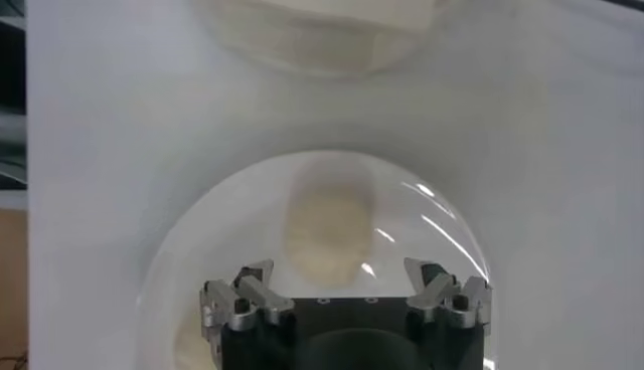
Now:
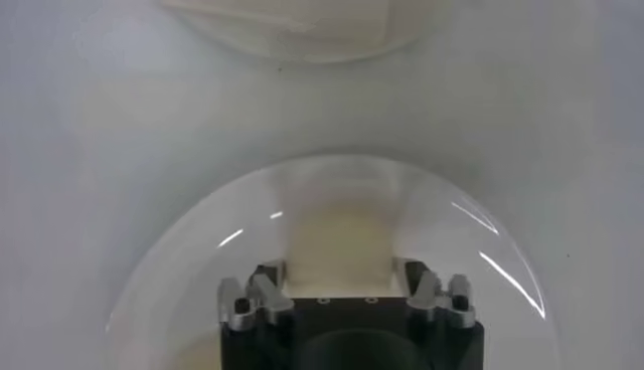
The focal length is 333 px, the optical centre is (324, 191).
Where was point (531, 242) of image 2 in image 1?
[484, 228]
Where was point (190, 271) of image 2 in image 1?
[211, 235]
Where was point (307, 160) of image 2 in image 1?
[308, 152]
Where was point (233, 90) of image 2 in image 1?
[251, 93]
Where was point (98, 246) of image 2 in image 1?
[136, 213]
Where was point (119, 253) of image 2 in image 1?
[153, 219]
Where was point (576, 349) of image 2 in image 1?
[514, 314]
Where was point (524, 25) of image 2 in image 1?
[489, 52]
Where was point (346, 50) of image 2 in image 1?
[344, 65]
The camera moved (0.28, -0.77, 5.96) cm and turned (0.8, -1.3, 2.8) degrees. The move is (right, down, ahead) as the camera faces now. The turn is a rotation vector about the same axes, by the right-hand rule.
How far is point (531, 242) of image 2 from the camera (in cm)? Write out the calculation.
Same point in image 1: (484, 228)
Lens distortion: small
With the camera's turn undone = (484, 228) rotated by (-0.8, 1.3, -2.8) degrees = (495, 225)
Shift in x = 495 - 531 = -36 px
Pixels from centre = 495 - 324 = 171 px
Depth = (focal length · move right - pixels from centre · move ahead) / shift = (333 · 0.28 - 171 · 5.96) / (-36) = (93.24 - 1019.16) / (-36) = -925.92 / (-36) = 25.7 cm
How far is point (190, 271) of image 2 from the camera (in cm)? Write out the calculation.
Same point in image 1: (211, 235)
Lens distortion: small
With the camera's turn undone = (211, 235) rotated by (-0.8, 1.3, -2.8) degrees = (222, 245)
Shift in x = 222 - 190 = 32 px
Pixels from centre = 222 - 324 = -102 px
Depth = (focal length · move right - pixels from centre · move ahead) / shift = (333 · 0.28 - (-102) · 5.96) / 32 = (93.24 - (-607.92)) / 32 = 701.16 / 32 = 21.9 cm
